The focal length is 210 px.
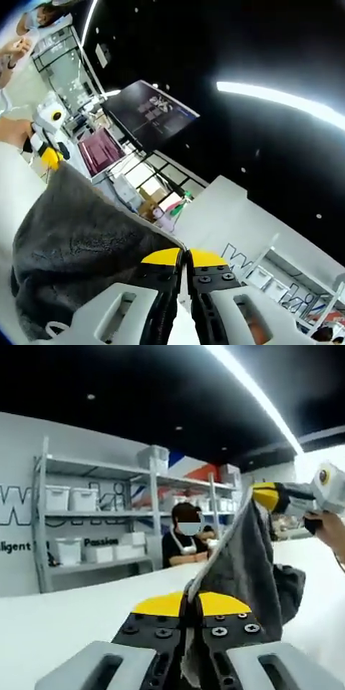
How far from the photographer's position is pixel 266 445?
5.016 m

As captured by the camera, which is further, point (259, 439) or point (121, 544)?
point (259, 439)

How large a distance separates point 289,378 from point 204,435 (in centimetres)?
205.9

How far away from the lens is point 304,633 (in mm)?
333

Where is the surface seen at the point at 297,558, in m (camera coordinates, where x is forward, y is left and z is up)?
(1.050, -0.704, -0.248)

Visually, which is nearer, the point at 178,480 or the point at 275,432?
the point at 178,480

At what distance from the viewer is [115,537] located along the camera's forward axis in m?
3.120

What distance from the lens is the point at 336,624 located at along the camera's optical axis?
1.021 ft

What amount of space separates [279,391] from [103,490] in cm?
322.2

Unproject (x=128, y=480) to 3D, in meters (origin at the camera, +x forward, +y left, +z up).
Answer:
(3.357, 0.711, 0.598)

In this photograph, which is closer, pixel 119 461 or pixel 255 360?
pixel 255 360

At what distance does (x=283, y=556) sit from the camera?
1.187m

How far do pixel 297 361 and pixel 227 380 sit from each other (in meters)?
1.087

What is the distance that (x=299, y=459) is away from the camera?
566.0 centimetres

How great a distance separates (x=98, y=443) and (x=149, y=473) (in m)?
1.036

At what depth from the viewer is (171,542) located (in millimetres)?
1806

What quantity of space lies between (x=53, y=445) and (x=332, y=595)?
317.9 cm

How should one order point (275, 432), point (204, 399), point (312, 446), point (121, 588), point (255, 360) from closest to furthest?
1. point (121, 588)
2. point (255, 360)
3. point (204, 399)
4. point (275, 432)
5. point (312, 446)

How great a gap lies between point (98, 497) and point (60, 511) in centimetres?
108.9

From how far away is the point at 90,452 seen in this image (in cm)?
295.2

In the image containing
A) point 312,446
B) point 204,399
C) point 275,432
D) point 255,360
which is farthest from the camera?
point 312,446

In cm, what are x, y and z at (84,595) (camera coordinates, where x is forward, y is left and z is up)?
(84.5, 39.1, -34.9)

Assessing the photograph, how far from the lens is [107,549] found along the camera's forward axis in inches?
95.54
